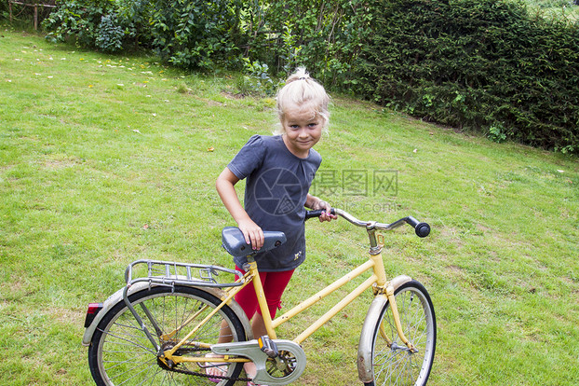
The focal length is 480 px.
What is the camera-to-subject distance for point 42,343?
288cm

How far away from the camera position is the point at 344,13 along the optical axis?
1002cm

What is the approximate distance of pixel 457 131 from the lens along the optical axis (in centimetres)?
899

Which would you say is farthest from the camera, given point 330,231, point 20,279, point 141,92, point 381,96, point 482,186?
point 381,96

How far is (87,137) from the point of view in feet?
19.9

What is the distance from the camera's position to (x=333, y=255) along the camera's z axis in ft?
13.8

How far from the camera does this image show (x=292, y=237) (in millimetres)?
2407

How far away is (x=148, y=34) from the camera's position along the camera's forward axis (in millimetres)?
11159

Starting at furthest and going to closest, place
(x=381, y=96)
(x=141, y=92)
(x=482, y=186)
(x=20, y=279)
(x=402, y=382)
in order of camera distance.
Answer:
(x=381, y=96) > (x=141, y=92) > (x=482, y=186) > (x=20, y=279) > (x=402, y=382)

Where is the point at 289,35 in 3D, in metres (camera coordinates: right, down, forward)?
(0.00, -3.37, 10.28)

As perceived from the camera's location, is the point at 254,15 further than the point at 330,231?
Yes

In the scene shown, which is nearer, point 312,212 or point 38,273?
point 312,212

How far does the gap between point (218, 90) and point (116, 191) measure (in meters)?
4.70

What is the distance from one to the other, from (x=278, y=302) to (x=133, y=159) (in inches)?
141

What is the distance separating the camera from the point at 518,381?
2934 mm

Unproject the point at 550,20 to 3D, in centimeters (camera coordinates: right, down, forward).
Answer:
(455, -301, 798)

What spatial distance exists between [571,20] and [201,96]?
21.6 ft

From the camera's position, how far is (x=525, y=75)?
818cm

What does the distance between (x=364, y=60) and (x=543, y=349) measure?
766 centimetres

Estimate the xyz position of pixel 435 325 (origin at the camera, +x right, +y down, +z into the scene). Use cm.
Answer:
(90, 81, 286)

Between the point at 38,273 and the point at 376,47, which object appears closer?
the point at 38,273

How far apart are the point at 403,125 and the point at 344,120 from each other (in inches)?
48.2

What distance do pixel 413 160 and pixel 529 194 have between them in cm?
166
